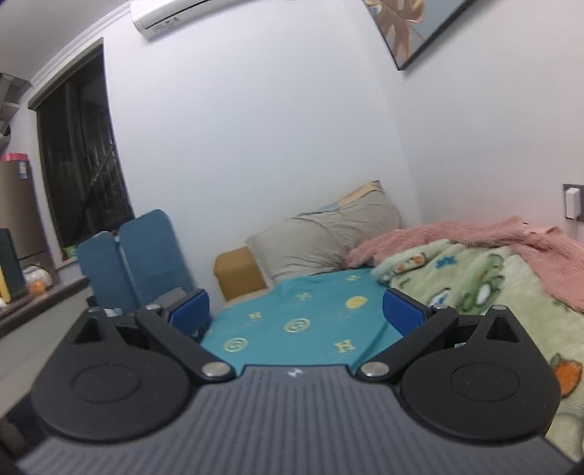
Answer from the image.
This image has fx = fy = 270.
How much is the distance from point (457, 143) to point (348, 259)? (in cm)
64.0 centimetres

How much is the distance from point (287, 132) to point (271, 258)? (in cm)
62.8 centimetres

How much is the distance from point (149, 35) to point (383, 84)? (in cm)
141.5 centimetres

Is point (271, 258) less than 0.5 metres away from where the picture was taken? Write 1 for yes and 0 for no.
0

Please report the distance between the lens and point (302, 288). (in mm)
1021 millimetres

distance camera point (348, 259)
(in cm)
111.8 centimetres

